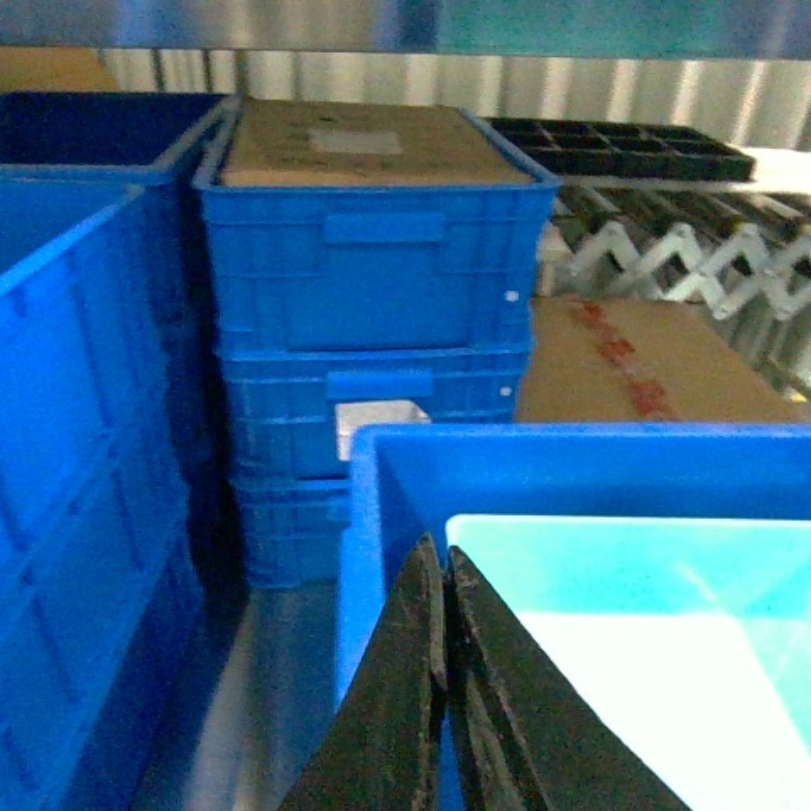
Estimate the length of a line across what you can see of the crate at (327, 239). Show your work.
Physical size ≈ 29.6 cm
Opposite edges: (210, 246), (541, 228)
Apparent size = √((541 - 210)² + (246 - 228)²) = 331 px
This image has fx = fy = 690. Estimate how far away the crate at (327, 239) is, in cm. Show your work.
Distance from the camera = focal length × physical size / apparent size = 690 × 29.6 / 331 = 61.7 cm
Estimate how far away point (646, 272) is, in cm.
114.3
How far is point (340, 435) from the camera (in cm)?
70.9
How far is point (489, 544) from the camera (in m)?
0.53
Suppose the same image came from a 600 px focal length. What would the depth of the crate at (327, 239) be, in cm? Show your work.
Distance from the camera = focal length × physical size / apparent size = 600 × 29.6 / 331 = 53.7 cm
